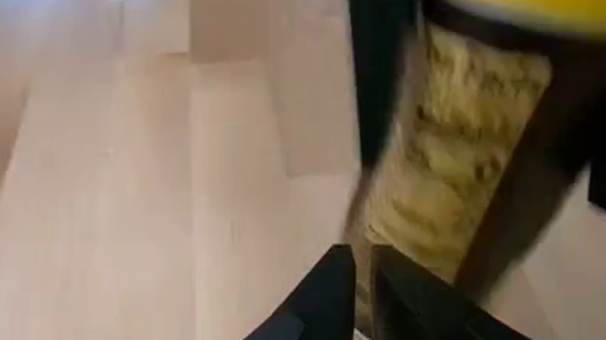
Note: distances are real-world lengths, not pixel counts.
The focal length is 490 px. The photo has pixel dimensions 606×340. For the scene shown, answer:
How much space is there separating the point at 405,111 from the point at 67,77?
0.855ft

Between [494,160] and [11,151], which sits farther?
[11,151]

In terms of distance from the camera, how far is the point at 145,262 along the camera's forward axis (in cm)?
21.2

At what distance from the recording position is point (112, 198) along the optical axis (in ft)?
0.77

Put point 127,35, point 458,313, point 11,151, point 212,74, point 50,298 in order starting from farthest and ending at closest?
1. point 127,35
2. point 212,74
3. point 11,151
4. point 50,298
5. point 458,313

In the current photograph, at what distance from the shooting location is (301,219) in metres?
0.23

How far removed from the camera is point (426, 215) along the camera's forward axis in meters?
0.10

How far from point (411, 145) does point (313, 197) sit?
143 millimetres

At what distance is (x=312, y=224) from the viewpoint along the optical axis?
0.23m

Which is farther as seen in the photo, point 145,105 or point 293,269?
point 145,105

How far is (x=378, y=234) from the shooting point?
4.27 inches

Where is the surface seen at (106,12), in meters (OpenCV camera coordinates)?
(-0.136, -0.109, 0.339)

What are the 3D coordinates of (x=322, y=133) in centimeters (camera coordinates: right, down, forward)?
(1.1, -1.9, 26.4)

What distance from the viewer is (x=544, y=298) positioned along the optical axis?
20.2cm

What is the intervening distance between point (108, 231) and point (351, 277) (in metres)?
0.17

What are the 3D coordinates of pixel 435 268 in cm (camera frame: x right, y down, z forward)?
(2.9, 2.1, 10.6)

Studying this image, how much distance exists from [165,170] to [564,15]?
20.6 centimetres

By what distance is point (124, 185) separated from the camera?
24.0cm

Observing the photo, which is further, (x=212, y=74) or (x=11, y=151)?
(x=212, y=74)

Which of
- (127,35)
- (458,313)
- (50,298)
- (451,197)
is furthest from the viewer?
(127,35)

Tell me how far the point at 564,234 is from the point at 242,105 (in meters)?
0.18

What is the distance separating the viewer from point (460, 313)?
0.07 meters

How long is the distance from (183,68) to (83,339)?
0.17m
